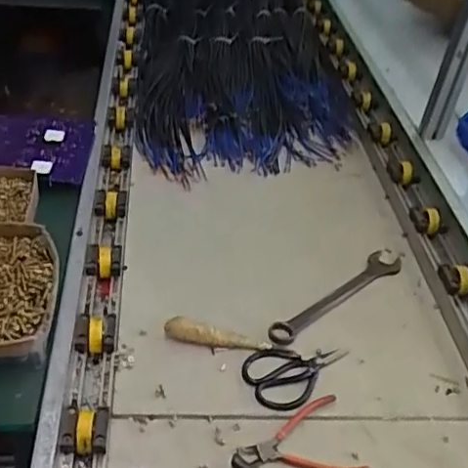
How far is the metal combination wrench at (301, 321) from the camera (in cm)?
96.3
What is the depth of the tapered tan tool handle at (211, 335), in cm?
86.0
